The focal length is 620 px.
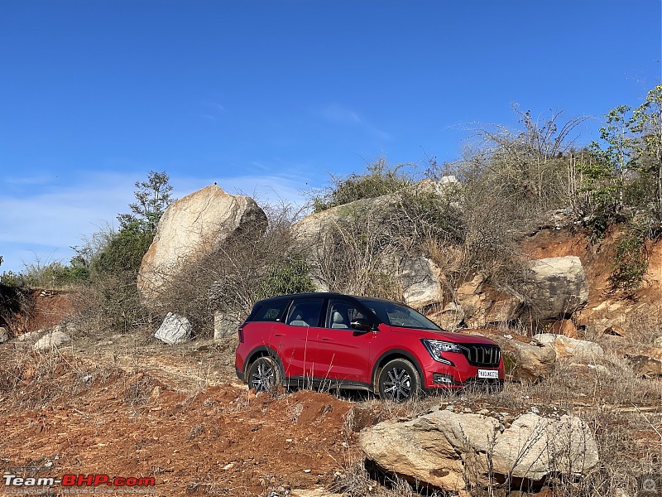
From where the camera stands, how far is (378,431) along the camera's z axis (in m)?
5.29

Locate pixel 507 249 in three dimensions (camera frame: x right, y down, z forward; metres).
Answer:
(4.88, 0.03, 17.02)

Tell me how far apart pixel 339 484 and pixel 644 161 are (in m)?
17.7

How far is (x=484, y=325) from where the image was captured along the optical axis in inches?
613

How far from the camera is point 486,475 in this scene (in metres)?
4.71

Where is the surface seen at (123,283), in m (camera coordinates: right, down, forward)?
(-6.49, 1.10, 19.30)

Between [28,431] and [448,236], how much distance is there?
12.0 meters

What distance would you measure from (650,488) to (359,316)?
4993 millimetres

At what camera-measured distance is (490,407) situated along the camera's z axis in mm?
5332

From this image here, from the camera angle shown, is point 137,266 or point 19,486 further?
point 137,266

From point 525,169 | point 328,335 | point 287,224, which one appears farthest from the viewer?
point 525,169

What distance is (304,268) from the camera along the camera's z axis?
53.3 feet

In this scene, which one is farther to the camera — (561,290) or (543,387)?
(561,290)

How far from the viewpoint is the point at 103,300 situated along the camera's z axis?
18.9m

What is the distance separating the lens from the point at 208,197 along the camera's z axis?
65.0 feet

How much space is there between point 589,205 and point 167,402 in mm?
16040

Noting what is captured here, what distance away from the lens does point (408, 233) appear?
1705 centimetres

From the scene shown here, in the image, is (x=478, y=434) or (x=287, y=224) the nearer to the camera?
(x=478, y=434)

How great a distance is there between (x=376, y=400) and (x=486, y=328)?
6.94 m

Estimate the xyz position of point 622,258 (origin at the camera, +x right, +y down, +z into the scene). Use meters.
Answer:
(8.86, 0.29, 18.72)

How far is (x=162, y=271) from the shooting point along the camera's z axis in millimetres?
18719

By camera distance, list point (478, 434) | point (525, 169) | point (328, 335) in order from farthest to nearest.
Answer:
point (525, 169) → point (328, 335) → point (478, 434)

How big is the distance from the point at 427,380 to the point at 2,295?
22.3 m
